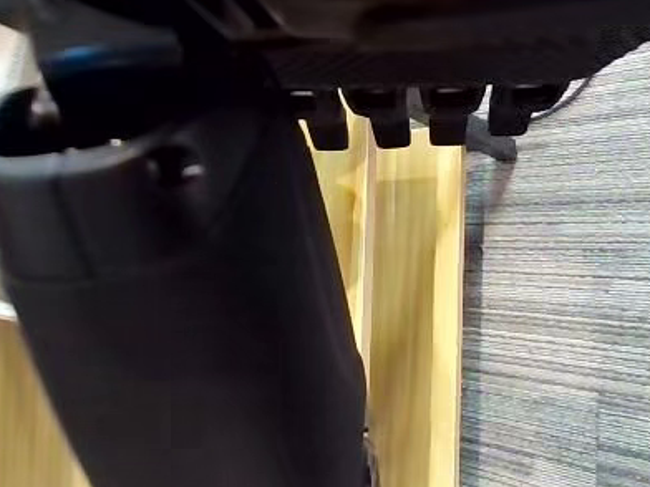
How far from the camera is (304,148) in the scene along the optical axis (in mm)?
64

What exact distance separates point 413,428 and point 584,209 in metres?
0.308

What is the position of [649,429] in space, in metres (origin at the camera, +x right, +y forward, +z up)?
(0.335, 0.483, -0.194)

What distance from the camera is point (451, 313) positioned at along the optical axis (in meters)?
0.535

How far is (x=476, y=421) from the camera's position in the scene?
1.983ft

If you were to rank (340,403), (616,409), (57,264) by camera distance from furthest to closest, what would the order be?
(616,409), (340,403), (57,264)

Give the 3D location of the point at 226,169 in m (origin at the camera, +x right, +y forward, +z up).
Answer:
(-0.009, 0.049, 0.007)

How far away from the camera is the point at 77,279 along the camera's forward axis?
0.044 m

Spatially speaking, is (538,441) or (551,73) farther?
(538,441)

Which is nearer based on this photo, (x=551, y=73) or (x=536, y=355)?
(x=551, y=73)

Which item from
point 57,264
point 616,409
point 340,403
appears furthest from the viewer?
point 616,409

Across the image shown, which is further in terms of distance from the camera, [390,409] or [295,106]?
[390,409]

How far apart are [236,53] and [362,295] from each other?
0.354m

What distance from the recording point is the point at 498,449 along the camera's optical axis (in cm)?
58.6

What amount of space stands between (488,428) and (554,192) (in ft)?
0.971

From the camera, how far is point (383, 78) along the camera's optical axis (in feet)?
0.196

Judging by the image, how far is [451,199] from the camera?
1.760ft

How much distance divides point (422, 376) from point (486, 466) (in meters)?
0.165

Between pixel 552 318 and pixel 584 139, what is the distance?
0.210 meters

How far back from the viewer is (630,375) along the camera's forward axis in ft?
1.622

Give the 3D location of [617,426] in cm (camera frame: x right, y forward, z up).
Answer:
(31.2, 50.2, -19.6)

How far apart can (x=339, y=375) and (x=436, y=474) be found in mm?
528

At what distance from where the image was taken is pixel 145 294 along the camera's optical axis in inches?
1.81
